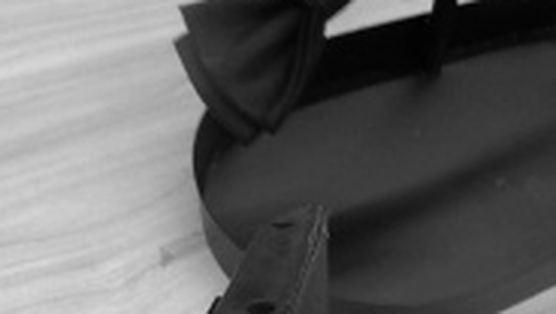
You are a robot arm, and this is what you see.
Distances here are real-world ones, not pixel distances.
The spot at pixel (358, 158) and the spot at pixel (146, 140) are 9.8 centimetres apart.
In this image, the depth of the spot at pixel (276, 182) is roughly 29.5 centimetres.
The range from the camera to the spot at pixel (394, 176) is 29.6 centimetres.
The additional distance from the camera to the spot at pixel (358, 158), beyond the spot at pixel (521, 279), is 7.6 centimetres.
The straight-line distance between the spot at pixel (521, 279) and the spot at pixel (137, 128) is 18.9 centimetres.
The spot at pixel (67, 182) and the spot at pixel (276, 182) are 8.9 centimetres apart.
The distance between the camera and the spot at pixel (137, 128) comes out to 32.2 centimetres.
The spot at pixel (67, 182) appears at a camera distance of 29.8 centimetres.
